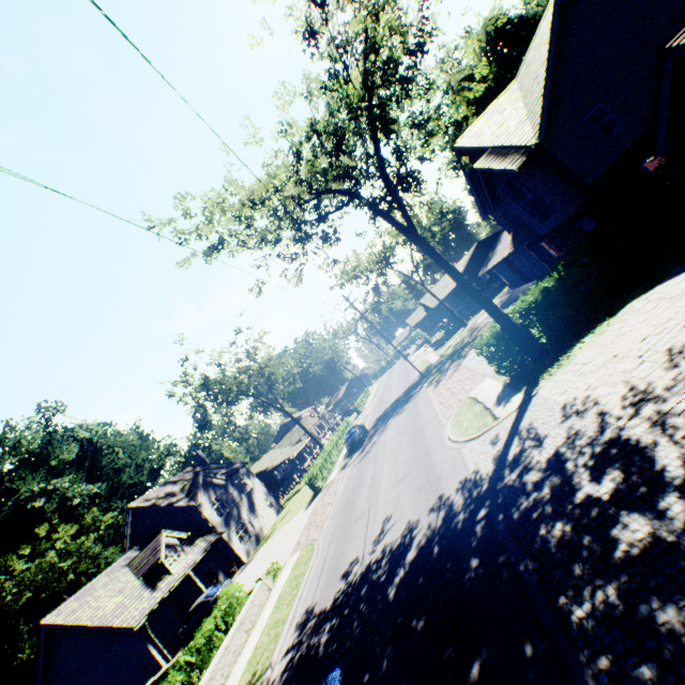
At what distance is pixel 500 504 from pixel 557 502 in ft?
5.71

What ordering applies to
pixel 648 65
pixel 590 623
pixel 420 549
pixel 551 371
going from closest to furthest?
pixel 590 623 → pixel 420 549 → pixel 551 371 → pixel 648 65

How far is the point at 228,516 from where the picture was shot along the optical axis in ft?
110

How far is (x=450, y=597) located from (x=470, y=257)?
46.8 m

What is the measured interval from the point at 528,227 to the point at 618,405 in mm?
18531

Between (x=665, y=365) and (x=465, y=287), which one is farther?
(x=465, y=287)

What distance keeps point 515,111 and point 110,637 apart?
4066 cm

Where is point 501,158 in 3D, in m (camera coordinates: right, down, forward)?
(8.74, -10.10, 18.84)

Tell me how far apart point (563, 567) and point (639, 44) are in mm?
23692

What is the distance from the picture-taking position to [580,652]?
4586 millimetres

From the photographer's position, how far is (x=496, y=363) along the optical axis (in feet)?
51.2

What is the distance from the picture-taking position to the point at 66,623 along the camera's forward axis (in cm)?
2169

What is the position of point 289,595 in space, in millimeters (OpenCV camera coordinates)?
(-2303, 11005, 14891)

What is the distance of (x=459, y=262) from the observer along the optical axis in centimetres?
5294

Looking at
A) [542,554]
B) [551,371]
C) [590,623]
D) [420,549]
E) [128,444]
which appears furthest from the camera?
[128,444]

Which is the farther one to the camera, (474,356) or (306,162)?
(474,356)

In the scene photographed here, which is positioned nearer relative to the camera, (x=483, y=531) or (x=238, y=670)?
(x=483, y=531)

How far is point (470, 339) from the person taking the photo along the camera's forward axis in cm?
3200

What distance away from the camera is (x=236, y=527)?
1321 inches

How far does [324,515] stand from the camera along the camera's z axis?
2172cm

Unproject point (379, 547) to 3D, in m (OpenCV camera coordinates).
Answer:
(1.29, 7.16, 11.96)

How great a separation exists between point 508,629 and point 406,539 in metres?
5.47

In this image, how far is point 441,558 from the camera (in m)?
8.67
